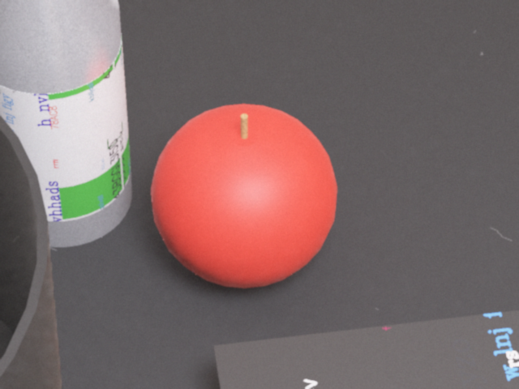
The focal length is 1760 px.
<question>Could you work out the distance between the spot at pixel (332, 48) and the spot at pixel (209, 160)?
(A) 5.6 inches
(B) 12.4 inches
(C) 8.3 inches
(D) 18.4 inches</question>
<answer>A</answer>
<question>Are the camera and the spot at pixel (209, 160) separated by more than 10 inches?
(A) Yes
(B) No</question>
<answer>A</answer>
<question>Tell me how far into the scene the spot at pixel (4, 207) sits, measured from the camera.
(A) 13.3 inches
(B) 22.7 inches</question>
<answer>B</answer>
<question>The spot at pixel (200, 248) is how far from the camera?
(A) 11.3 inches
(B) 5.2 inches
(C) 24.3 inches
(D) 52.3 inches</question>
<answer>C</answer>
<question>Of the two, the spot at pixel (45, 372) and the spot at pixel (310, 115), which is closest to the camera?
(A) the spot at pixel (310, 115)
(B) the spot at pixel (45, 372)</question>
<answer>B</answer>
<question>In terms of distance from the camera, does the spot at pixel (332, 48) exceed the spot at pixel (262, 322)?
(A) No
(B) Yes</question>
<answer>B</answer>
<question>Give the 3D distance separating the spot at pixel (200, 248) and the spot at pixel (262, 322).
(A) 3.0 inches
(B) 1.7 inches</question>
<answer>B</answer>
